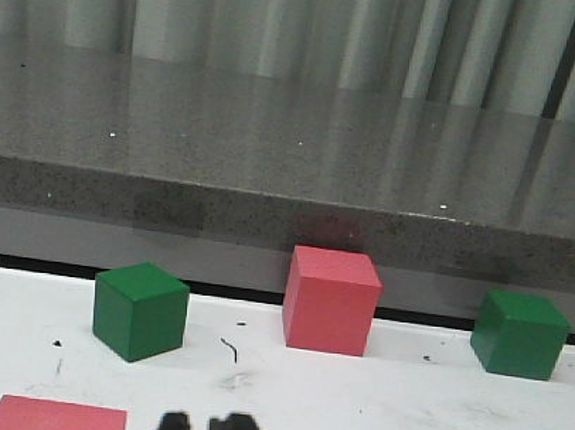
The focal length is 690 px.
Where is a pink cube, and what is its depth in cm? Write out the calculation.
Location: (334, 286)
Endpoints: (325, 351), (339, 250)
Apparent span = sqrt((339 - 325)^2 + (351 - 250)^2) = 102 px
True span: about 8.1 cm
Distance from the camera = focal length * true span / apparent span = 690 * 8.1 / 102 = 54.8 cm
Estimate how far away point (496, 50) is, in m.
1.126
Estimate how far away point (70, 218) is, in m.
0.567
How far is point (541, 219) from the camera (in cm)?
58.8
